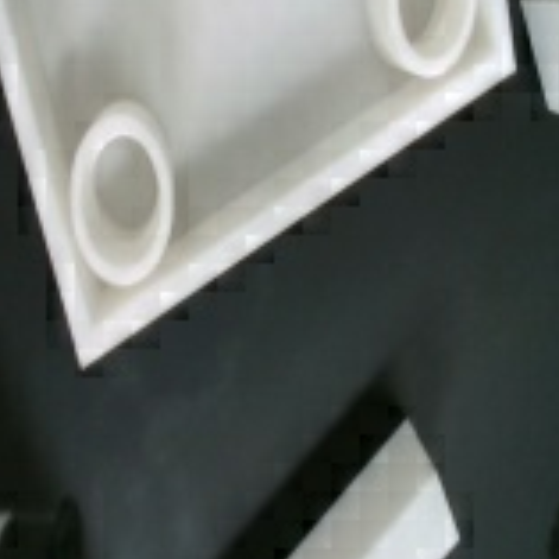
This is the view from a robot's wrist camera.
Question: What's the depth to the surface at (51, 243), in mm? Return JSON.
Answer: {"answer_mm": 182}

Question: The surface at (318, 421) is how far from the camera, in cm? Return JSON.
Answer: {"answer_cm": 24.0}

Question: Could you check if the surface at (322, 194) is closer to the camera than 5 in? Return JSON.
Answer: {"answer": false}

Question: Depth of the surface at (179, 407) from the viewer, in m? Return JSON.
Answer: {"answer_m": 0.228}

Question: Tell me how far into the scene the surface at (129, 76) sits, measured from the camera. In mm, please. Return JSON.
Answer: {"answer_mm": 204}

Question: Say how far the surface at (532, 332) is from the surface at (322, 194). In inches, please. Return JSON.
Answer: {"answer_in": 4.7}

